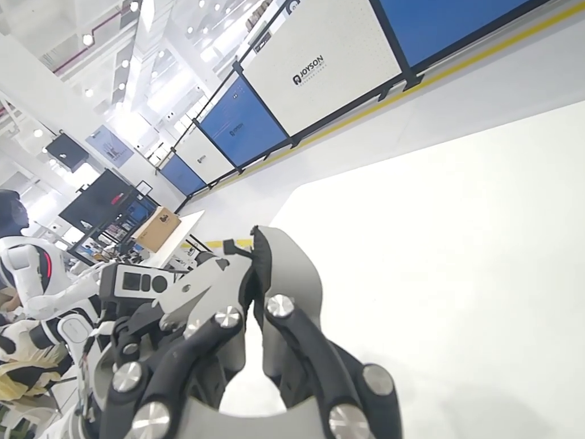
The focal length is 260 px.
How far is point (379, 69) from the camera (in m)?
2.125
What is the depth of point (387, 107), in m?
2.158
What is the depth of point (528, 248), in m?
0.250
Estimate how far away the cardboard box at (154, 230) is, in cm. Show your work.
Physical span ≈ 31.1 cm
Opposite edges: (142, 246), (170, 211)
Span in the image = √((170 - 142)² + (246 - 211)²) = 45 px
Depth = focal length × physical span / span in the image = 260 × 31.1 / 45 = 179.7 cm
